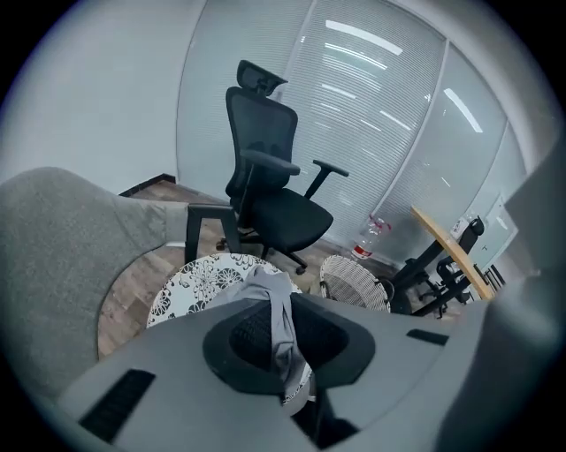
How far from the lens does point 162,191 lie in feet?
4.048

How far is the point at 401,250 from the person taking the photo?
1.268 m

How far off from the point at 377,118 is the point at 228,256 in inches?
50.80

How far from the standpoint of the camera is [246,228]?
25.40 inches

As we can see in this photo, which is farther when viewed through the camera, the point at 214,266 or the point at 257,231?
the point at 257,231

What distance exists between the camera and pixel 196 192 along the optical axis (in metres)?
1.405

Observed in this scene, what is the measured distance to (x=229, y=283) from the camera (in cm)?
32.7

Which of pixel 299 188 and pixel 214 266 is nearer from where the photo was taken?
pixel 214 266

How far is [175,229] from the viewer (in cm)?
27.7

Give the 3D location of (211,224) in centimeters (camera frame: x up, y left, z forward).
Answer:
(3.5, 63.6, 111.3)

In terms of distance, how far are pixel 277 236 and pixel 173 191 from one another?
61.26 inches

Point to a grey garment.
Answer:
(272,296)

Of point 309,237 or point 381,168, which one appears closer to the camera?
point 309,237

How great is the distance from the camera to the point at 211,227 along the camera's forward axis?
1.090 metres

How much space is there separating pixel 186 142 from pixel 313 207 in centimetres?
149.3

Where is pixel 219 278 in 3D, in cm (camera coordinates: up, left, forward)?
(-13.4, 16.9, 32.6)

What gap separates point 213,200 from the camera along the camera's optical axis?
4.547 feet

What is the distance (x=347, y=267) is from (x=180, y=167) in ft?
6.381
